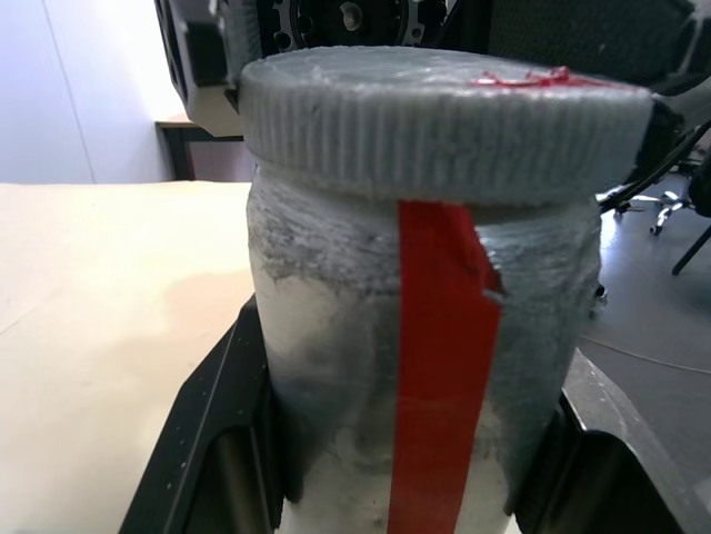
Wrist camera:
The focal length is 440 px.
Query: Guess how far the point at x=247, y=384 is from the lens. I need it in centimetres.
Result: 6.1 centimetres
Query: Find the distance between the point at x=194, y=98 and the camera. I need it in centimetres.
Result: 6.1 centimetres
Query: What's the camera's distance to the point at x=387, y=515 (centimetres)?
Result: 6.2 centimetres
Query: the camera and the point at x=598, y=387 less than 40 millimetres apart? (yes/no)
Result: no
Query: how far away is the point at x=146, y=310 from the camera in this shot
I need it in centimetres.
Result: 33.6 centimetres
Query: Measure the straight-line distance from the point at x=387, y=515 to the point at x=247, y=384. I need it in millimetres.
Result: 27 millimetres
